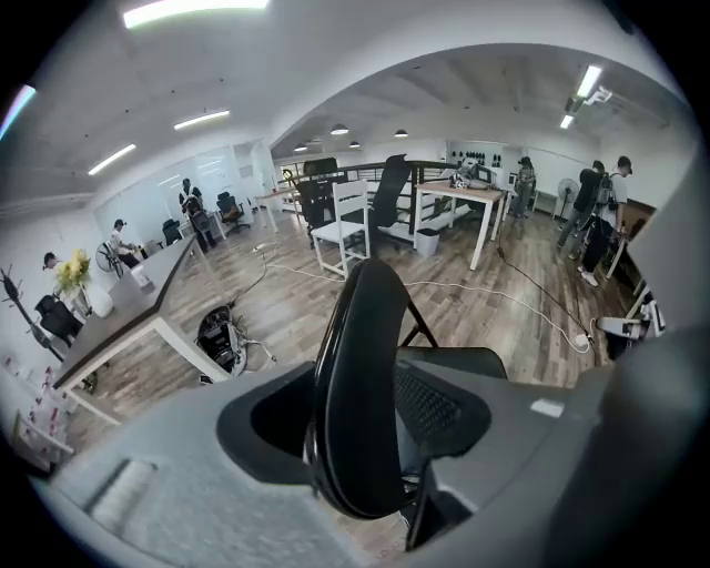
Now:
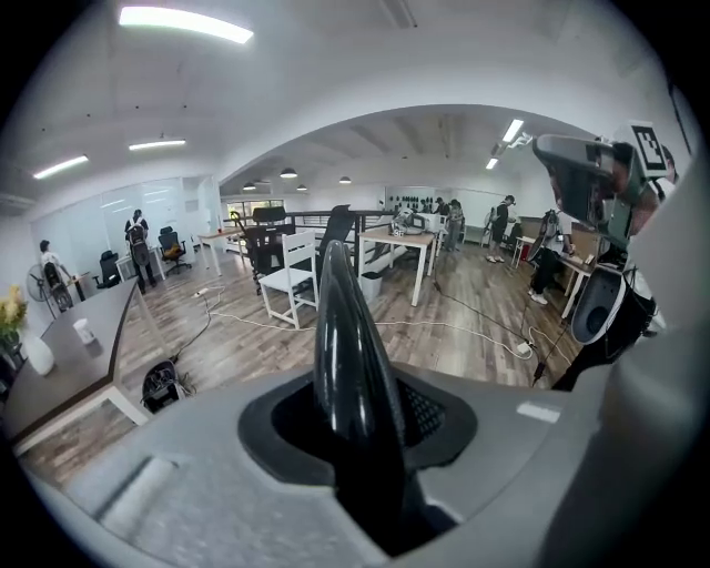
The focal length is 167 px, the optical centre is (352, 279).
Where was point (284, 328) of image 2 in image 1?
[334, 280]
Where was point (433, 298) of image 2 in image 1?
[494, 265]
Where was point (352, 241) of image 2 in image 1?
[408, 194]
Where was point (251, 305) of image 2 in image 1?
[304, 258]
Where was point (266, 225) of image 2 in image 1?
[318, 179]
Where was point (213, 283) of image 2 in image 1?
[270, 239]
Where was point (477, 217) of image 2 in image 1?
[550, 184]
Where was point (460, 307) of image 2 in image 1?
[523, 279]
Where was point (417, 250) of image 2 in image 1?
[482, 206]
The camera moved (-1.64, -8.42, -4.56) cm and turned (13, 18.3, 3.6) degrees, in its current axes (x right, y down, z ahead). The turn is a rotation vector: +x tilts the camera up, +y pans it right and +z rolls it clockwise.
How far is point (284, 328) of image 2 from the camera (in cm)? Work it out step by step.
Match in image 1: (334, 280)
Lens distortion: small
Without the rotation = (334, 280) rotated by (-13, -18.3, -3.6) degrees = (276, 324)
Shift in x = 276 - 284 = -8 px, too small to triangulate
Depth by eye ~ 150.5 cm
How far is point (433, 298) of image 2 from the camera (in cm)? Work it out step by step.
Match in image 1: (494, 265)
Lens distortion: too large to triangulate
Depth by eye ~ 201.8 cm
